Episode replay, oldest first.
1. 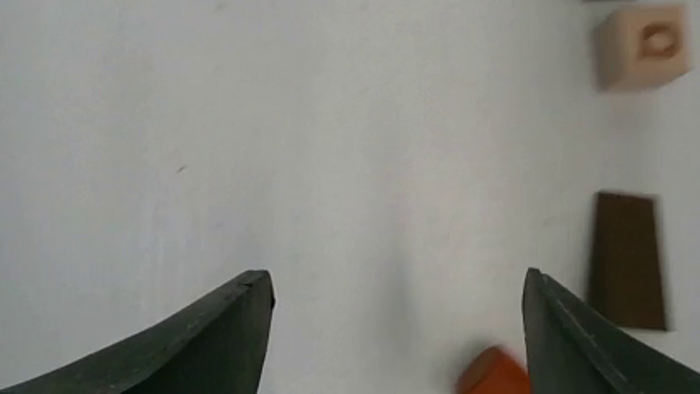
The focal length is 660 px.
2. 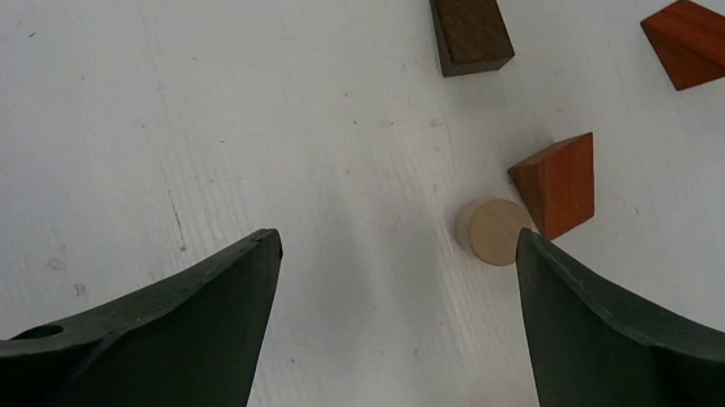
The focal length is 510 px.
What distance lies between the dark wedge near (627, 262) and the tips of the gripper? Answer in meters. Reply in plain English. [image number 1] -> That's about 0.16 metres.
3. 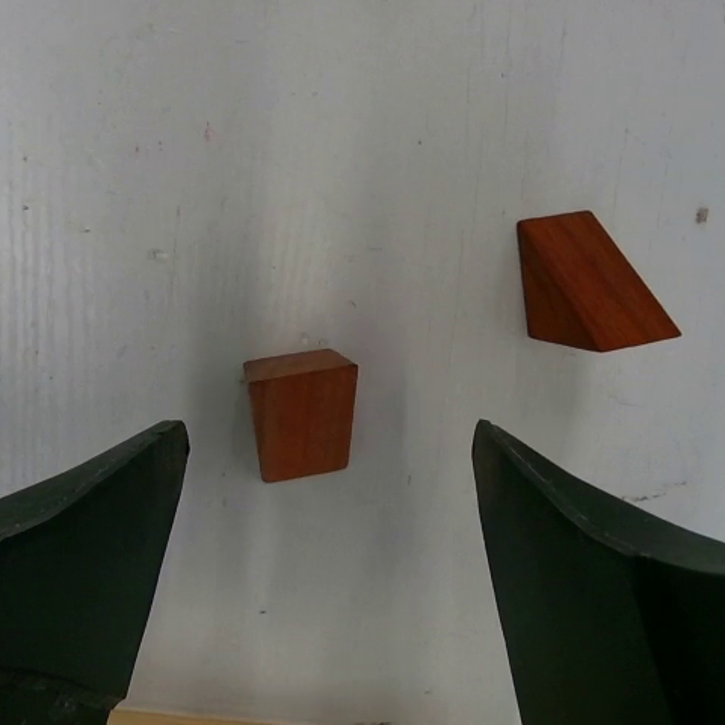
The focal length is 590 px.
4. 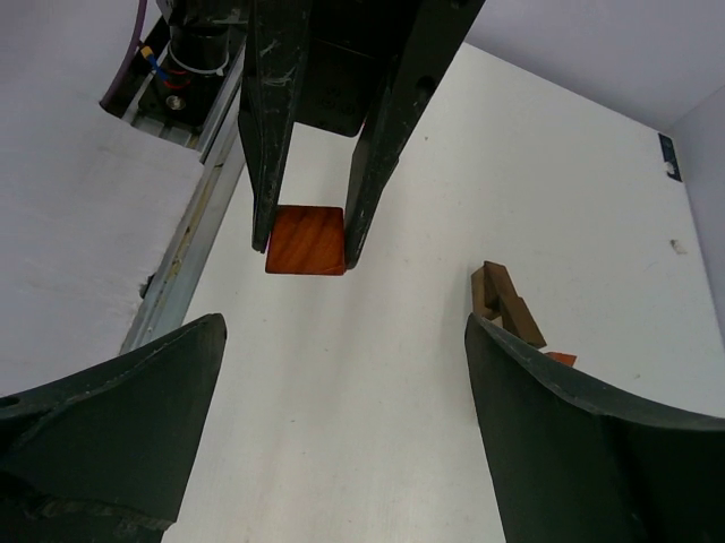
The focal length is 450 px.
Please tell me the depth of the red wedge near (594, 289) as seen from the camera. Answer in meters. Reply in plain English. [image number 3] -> Its depth is about 0.19 metres.
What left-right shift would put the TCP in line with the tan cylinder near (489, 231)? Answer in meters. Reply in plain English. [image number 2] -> I'd say 0.04 metres right.
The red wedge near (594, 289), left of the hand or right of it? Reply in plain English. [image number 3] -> Pretty sure it's right.
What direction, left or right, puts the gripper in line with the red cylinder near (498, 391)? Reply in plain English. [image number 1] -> That's right.
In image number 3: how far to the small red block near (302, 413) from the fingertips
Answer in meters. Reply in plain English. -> About 0.02 metres straight-line.
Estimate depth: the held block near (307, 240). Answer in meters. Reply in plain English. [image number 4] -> It's about 0.18 metres away.
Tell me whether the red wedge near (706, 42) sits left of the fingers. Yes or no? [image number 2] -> no
